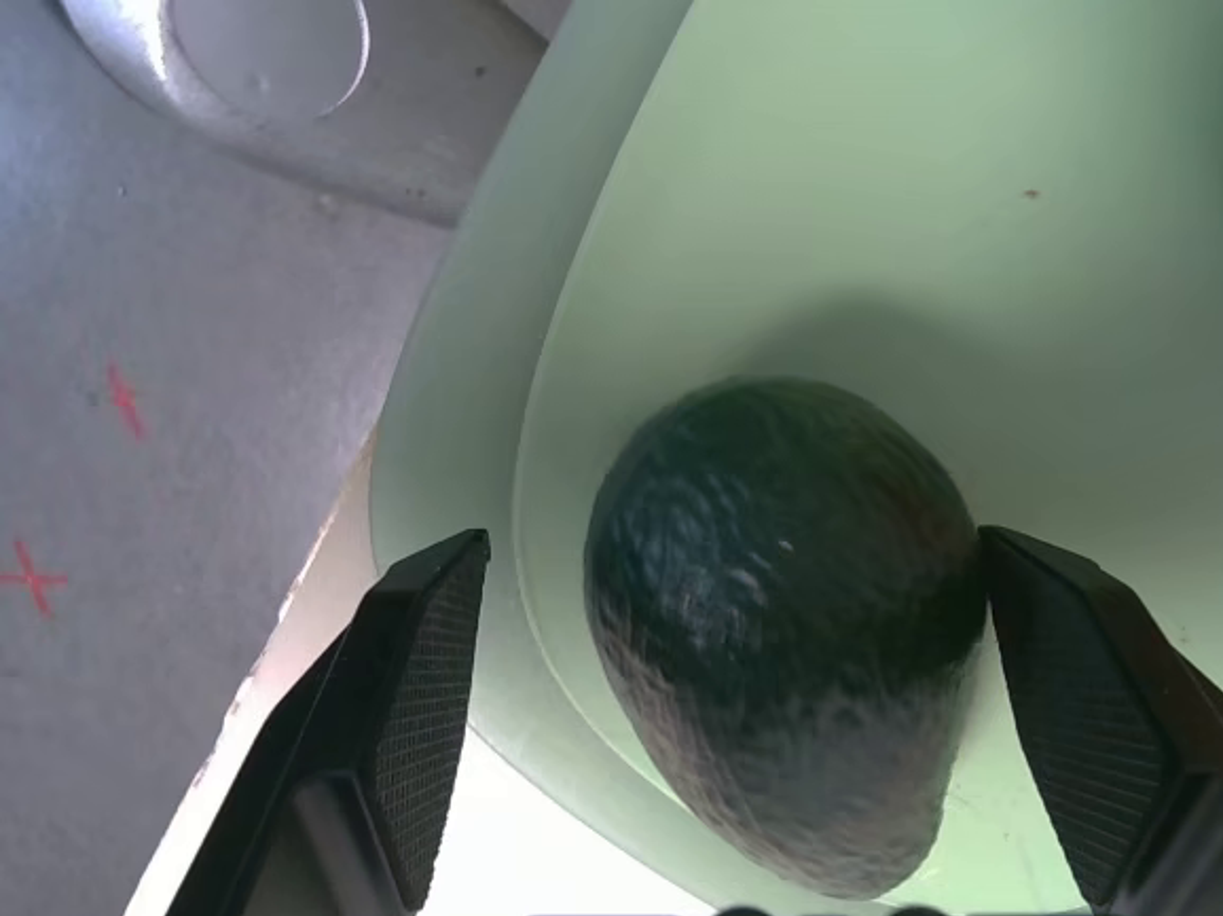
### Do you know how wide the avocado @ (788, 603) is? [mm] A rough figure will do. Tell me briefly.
About 56 millimetres.

